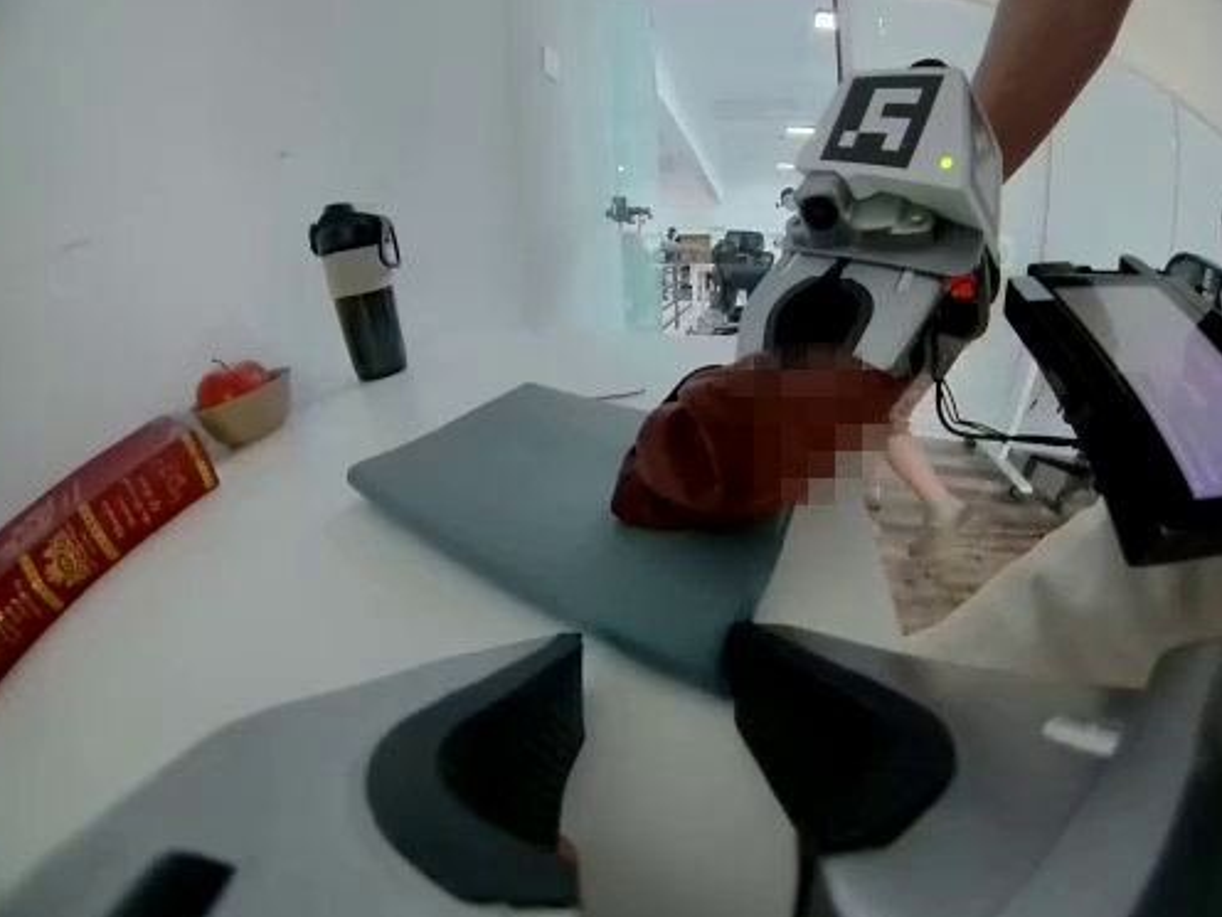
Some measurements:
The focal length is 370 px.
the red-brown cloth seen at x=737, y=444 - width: 2.2 inches.
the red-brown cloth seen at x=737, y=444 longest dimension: 4.6 inches.
